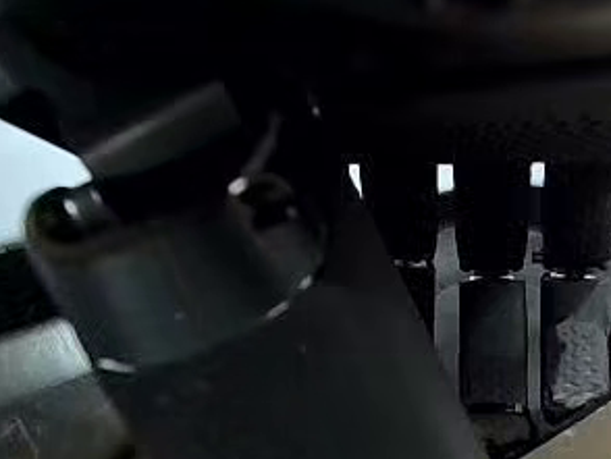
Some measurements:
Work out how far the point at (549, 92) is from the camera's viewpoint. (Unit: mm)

59 mm

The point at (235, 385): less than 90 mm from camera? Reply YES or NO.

YES

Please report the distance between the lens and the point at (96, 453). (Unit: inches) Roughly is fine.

7 in

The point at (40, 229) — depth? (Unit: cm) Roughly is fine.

6 cm

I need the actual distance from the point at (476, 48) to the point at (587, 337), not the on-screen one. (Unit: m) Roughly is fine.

0.08 m

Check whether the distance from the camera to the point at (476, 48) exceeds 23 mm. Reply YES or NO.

YES

